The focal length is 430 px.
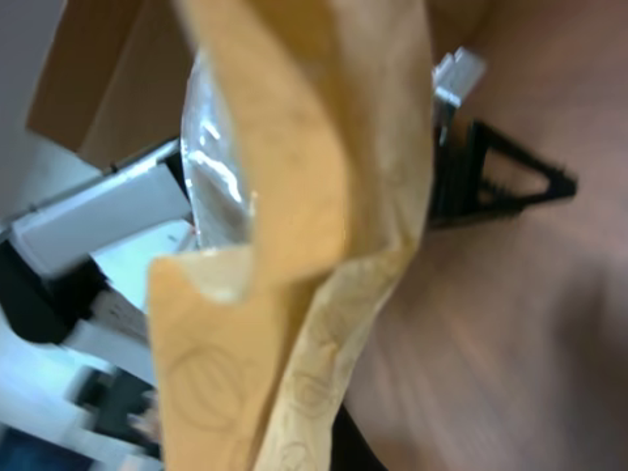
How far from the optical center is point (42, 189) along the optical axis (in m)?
2.269

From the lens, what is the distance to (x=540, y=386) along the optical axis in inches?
14.45

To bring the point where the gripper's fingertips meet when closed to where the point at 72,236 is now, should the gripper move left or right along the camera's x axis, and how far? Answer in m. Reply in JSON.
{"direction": "left", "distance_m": 0.213}

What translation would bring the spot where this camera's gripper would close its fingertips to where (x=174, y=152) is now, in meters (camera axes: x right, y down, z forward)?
(-0.106, -0.103, 0.244)

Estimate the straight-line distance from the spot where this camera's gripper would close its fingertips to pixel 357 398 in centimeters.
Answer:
52.7

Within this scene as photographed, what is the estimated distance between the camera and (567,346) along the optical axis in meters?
0.366

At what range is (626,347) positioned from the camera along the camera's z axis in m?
0.327

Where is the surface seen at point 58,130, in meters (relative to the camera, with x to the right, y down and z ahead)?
(-0.594, -0.245, 0.934)

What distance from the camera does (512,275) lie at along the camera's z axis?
45.9 cm

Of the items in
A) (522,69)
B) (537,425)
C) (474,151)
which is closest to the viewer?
(474,151)

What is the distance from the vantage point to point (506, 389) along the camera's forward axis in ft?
1.288

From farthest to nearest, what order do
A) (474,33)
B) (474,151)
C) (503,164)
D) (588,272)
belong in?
(474,33) > (503,164) > (588,272) > (474,151)

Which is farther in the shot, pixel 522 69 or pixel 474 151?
pixel 522 69

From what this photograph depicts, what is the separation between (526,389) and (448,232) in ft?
0.866

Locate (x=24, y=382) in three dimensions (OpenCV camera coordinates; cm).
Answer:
(-190.2, 96.8, 261.8)

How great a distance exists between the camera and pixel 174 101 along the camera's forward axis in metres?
0.925

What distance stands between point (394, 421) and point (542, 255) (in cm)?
24.3

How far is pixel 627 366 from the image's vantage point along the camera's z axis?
0.319m

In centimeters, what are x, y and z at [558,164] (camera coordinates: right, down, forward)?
(26.7, -7.8, 48.6)

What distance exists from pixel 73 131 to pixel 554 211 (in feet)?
3.159

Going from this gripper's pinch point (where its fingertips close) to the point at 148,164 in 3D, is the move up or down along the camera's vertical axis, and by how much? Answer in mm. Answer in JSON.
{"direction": "up", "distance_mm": 94}

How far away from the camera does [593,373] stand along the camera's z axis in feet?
1.106

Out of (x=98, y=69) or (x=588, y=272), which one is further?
(x=98, y=69)

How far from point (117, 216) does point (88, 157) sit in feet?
2.364

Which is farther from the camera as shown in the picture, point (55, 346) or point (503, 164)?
point (503, 164)

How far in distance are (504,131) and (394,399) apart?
393mm

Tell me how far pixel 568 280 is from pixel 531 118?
26.7 centimetres
